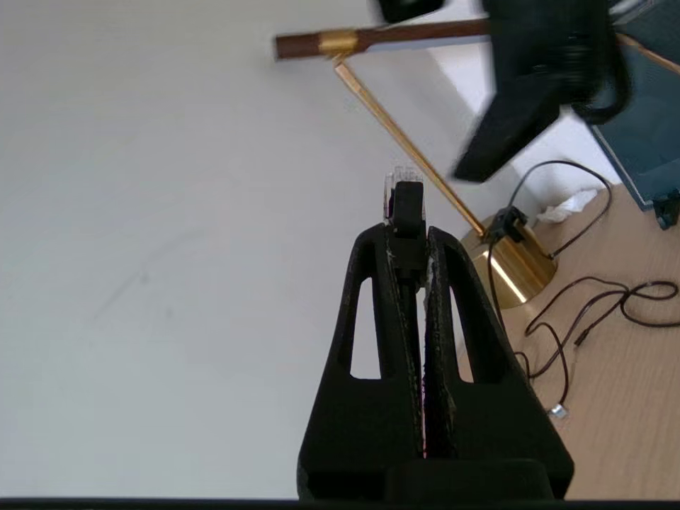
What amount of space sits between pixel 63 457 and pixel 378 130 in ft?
1.890

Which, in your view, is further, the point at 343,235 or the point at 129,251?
the point at 343,235

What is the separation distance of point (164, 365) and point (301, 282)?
186 millimetres

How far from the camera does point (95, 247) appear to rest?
496 millimetres

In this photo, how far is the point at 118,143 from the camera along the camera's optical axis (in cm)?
54.0

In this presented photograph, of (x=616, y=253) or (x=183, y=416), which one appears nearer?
(x=183, y=416)

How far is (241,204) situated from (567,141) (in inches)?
21.11

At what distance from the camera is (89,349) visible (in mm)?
468

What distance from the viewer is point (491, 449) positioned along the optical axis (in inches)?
2.74

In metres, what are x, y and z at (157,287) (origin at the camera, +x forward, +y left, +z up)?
(0.513, 0.198, -0.036)

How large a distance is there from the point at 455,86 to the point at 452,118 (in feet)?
0.219

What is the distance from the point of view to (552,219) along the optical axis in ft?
2.546

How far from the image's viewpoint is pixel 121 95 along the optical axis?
0.556m

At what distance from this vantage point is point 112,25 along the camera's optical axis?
0.576m

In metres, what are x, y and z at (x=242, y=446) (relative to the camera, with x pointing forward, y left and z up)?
(0.506, 0.106, -0.209)

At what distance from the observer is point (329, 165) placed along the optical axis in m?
0.666

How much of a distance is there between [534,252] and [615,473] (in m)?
0.344

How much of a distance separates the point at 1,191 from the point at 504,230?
588 mm

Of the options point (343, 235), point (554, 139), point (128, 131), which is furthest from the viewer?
point (554, 139)

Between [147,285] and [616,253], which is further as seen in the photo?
[616,253]

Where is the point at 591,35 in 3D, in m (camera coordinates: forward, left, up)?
(0.188, -0.107, 0.093)

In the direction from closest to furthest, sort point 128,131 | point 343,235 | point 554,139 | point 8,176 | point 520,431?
1. point 520,431
2. point 8,176
3. point 128,131
4. point 343,235
5. point 554,139

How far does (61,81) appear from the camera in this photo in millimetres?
530
